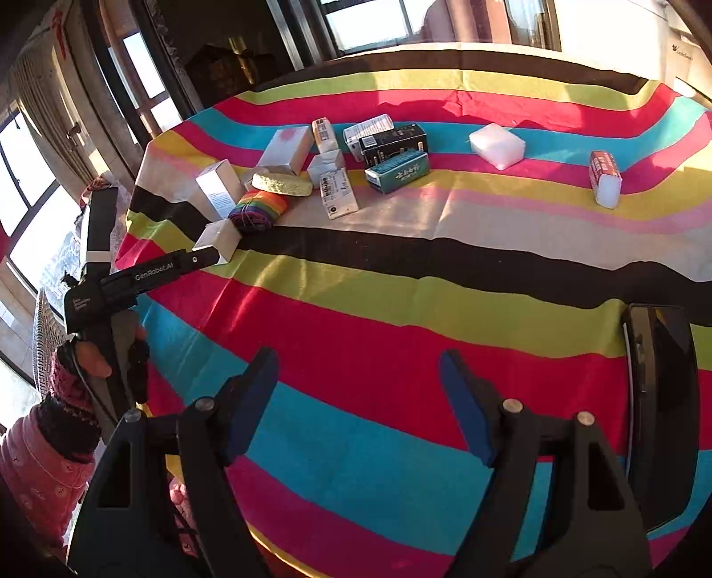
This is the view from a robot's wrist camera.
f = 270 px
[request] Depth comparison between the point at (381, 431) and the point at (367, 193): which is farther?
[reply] The point at (367, 193)
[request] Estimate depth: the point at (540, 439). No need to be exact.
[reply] 5 centimetres
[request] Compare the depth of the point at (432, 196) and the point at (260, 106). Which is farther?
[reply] The point at (260, 106)
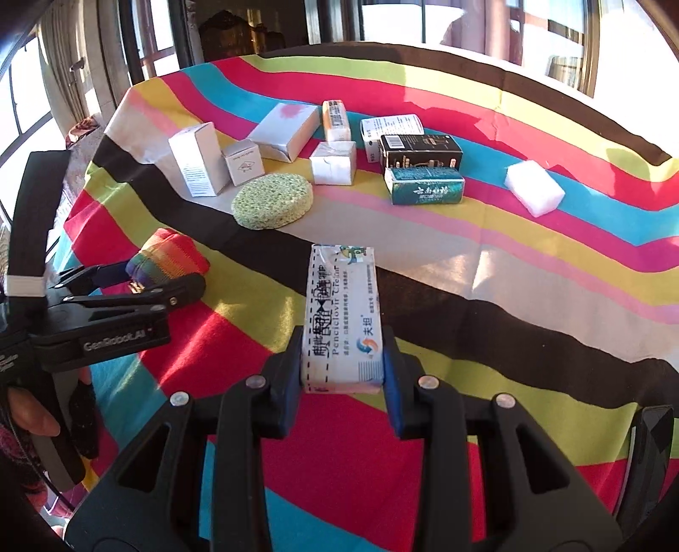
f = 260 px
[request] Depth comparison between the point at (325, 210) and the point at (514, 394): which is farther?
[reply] The point at (325, 210)
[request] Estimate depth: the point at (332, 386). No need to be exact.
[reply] 9 centimetres
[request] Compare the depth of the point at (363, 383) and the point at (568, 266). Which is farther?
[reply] The point at (568, 266)
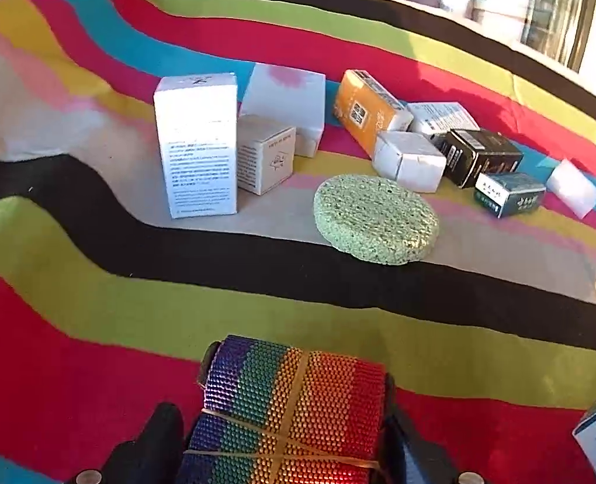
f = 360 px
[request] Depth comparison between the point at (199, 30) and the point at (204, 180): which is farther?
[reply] The point at (199, 30)
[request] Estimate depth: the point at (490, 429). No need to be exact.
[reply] 12 centimetres
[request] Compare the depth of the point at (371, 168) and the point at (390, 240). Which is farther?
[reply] The point at (371, 168)
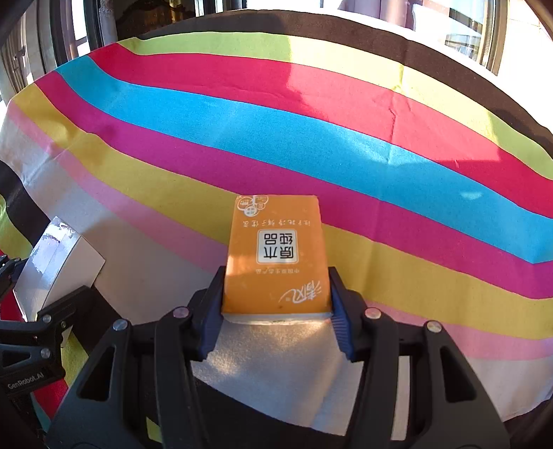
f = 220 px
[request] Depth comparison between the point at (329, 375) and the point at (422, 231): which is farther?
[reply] The point at (422, 231)
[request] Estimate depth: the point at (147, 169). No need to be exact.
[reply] 20 centimetres
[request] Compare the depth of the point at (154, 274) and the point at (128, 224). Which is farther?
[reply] The point at (128, 224)
